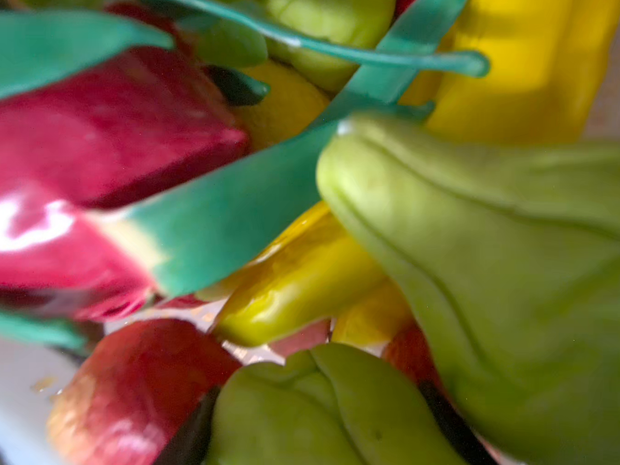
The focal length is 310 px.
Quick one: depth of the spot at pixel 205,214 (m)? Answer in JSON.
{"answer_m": 0.07}
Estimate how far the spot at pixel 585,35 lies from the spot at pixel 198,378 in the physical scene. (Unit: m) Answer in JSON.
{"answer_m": 0.16}
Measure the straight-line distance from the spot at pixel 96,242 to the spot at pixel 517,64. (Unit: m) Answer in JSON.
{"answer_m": 0.11}
